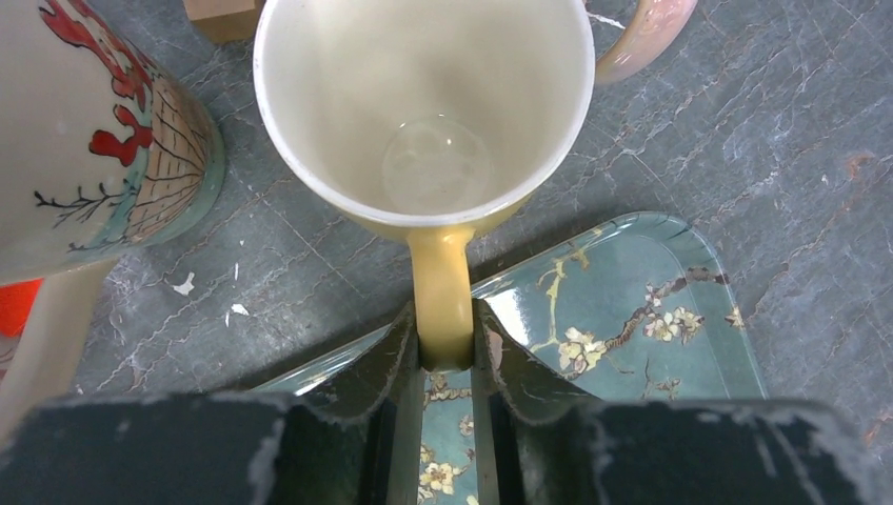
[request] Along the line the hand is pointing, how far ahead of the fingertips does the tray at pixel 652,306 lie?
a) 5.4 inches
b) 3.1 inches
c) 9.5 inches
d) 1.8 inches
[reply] d) 1.8 inches
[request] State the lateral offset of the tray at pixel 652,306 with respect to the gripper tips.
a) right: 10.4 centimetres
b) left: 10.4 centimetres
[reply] a) right: 10.4 centimetres
